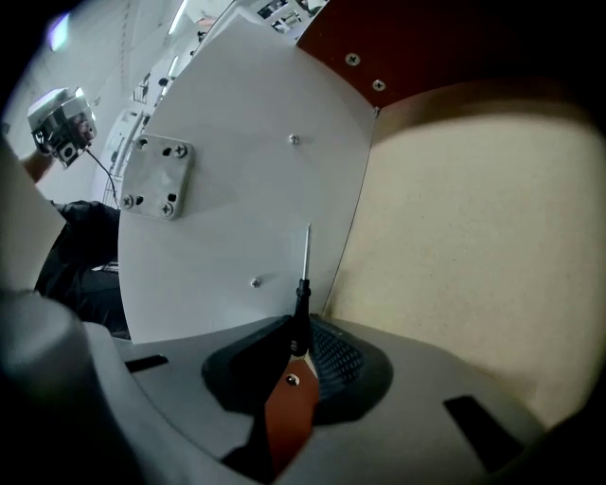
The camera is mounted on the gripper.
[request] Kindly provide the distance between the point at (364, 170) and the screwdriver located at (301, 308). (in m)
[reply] 0.124 m.
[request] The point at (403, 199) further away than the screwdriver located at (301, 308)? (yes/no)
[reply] No.
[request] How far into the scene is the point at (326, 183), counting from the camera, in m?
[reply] 0.100 m.
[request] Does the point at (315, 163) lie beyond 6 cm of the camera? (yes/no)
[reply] Yes.
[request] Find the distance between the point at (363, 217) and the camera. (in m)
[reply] 0.108 m.
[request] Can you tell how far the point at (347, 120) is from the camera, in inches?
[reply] 3.6 in.
